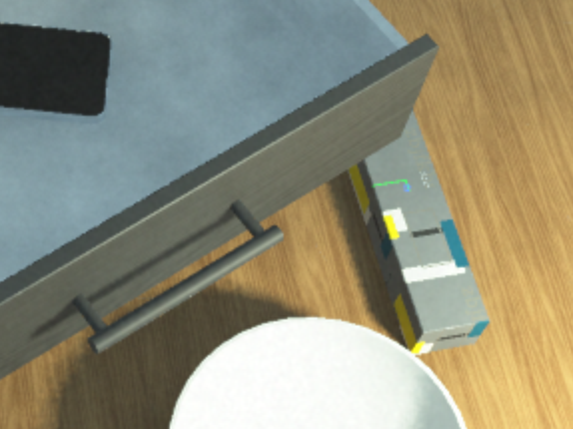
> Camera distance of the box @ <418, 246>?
1044 mm
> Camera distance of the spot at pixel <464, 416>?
1028 mm
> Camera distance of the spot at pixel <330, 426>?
1002 mm
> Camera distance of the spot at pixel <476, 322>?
1021 mm
